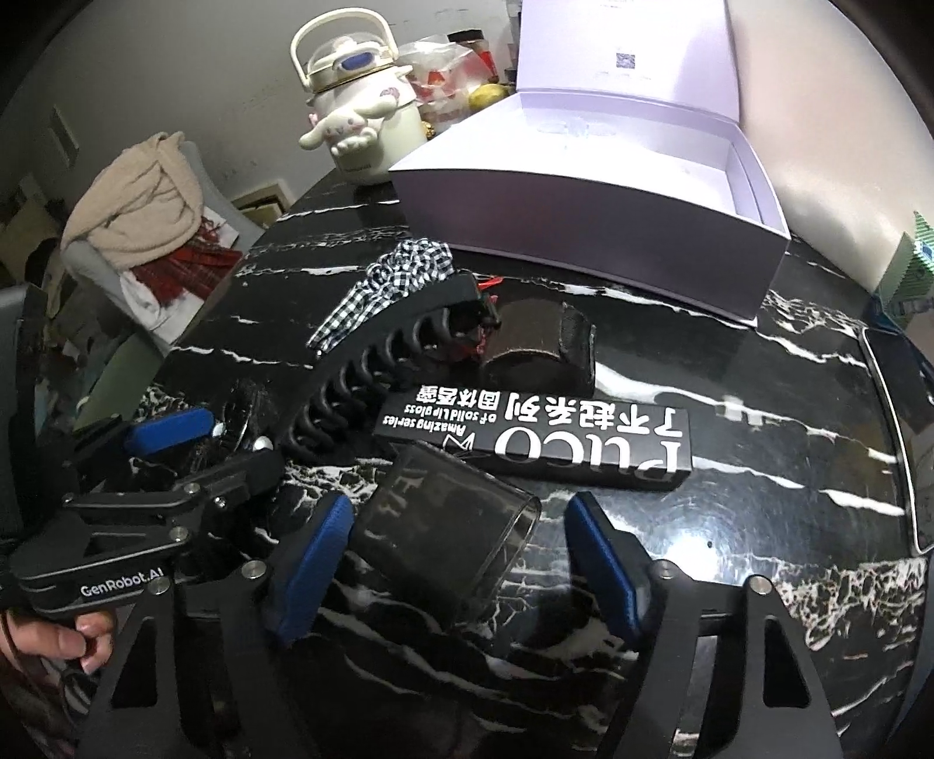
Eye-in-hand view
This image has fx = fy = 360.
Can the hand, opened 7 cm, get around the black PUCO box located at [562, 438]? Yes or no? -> yes
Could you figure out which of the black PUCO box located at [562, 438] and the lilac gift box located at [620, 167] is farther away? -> It's the lilac gift box.
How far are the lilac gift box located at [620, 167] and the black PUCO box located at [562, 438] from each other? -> Roughly 26.3 cm.
